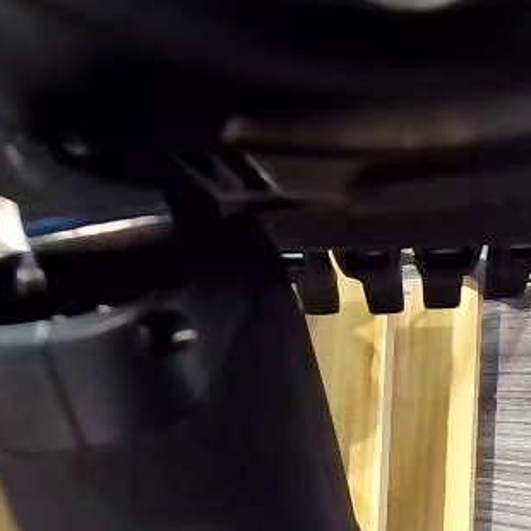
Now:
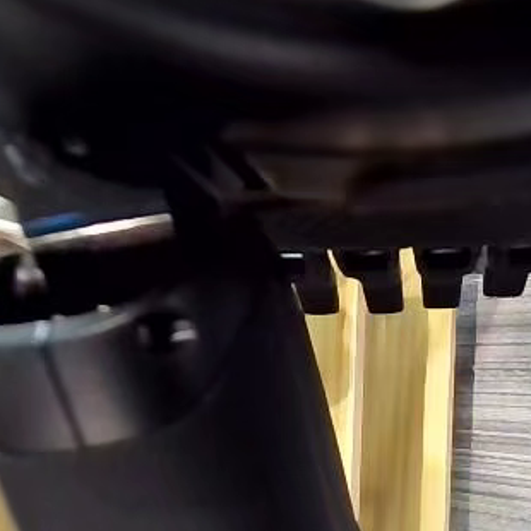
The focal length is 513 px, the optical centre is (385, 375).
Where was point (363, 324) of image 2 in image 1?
[391, 357]
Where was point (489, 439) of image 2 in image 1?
[512, 469]
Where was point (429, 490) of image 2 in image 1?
[452, 523]
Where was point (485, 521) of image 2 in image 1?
out of view
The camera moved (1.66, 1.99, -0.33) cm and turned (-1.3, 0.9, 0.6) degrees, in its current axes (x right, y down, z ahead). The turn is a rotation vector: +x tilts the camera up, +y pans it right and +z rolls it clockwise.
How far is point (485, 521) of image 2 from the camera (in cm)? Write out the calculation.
Same point in image 1: out of view, so can't triangulate
Depth by eye ≈ 62.1 cm
